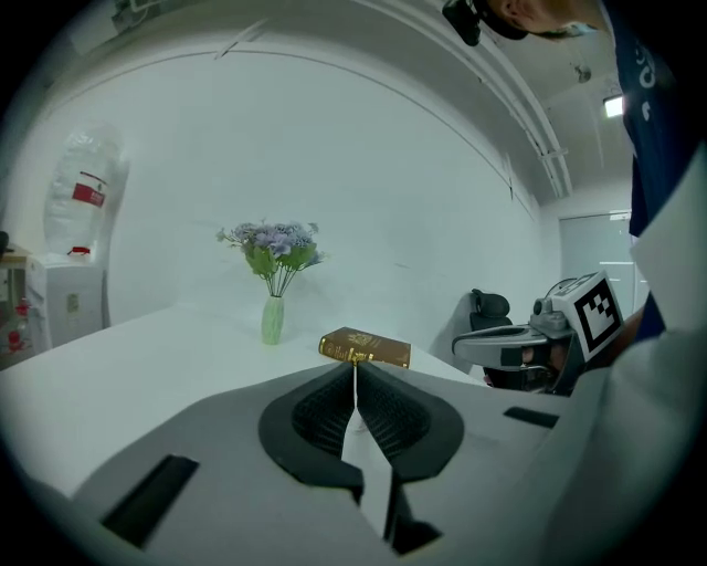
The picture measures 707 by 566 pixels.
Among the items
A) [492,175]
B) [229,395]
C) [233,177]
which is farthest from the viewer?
[492,175]

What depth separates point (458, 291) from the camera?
0.888 meters

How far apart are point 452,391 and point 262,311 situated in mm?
607

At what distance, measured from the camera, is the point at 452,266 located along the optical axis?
0.857 m

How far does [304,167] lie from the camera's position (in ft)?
1.862

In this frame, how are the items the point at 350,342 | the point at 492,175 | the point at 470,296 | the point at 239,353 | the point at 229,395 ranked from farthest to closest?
the point at 492,175 > the point at 470,296 > the point at 350,342 > the point at 239,353 > the point at 229,395

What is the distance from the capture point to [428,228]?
78.4 centimetres

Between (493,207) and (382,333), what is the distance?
131.6cm

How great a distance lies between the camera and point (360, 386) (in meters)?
0.097

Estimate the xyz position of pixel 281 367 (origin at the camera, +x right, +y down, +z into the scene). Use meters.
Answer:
(-0.156, 0.183, 0.317)

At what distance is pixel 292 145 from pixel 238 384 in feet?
2.618

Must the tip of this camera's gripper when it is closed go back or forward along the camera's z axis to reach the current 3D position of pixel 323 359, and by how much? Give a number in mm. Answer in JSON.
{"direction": "forward", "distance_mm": 283}

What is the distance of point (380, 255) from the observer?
69.6cm

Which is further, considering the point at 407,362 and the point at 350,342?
the point at 350,342

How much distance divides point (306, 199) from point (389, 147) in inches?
20.41

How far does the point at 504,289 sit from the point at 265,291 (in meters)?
1.675

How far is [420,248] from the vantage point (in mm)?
770

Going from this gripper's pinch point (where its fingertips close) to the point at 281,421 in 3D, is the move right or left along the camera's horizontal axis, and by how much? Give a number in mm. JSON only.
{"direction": "left", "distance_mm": 33}

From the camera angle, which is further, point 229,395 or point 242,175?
point 242,175

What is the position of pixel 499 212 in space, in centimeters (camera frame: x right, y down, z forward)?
(122.1, -58.1, 107.8)

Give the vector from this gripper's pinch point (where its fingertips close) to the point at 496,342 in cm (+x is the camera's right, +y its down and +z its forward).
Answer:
(14.2, 1.0, 2.9)

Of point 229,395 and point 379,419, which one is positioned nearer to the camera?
point 229,395

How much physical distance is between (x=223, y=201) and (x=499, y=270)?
1.744 m

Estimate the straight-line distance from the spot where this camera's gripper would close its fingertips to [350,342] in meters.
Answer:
0.330

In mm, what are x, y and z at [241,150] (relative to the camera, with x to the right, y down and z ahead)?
(-442, -513, 477)

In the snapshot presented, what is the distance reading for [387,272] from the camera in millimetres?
710

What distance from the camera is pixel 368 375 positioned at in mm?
90
